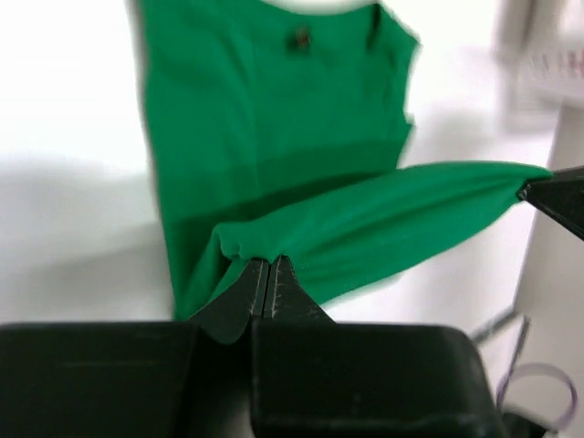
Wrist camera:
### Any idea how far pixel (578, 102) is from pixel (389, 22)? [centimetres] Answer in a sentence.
A string stretched from pixel (578, 102) to pixel (389, 22) would measure 27.7 centimetres.

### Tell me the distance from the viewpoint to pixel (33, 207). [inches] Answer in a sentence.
The camera sees pixel (33, 207) at a depth of 7.1 inches.

